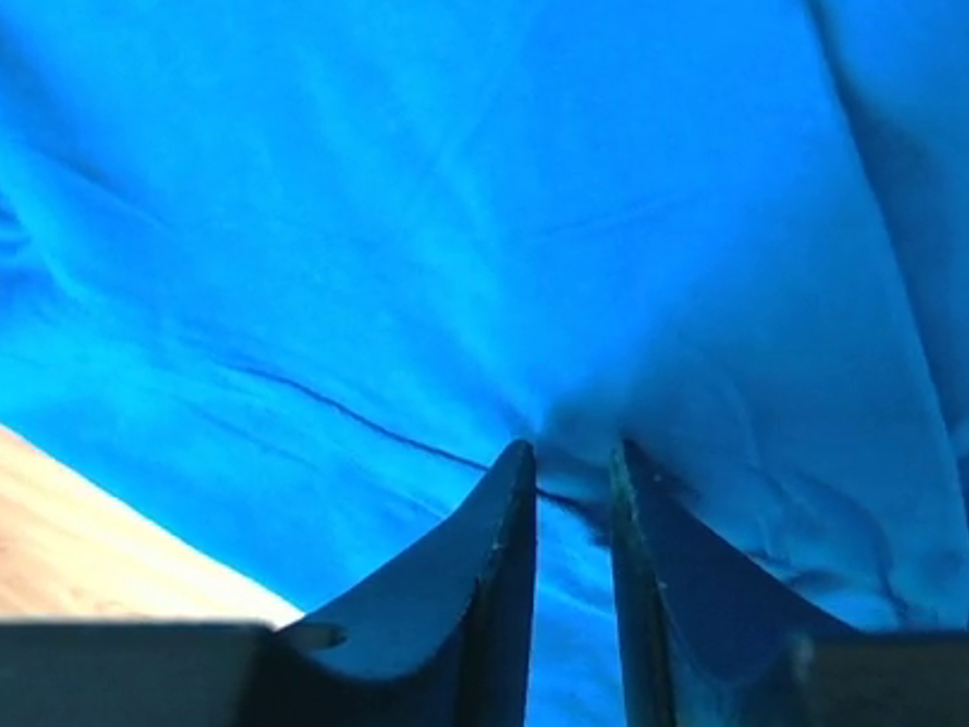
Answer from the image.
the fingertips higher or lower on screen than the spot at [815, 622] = Higher
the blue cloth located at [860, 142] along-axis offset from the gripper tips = 9 mm
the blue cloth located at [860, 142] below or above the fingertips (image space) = Above
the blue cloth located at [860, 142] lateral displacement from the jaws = Right by 35 mm
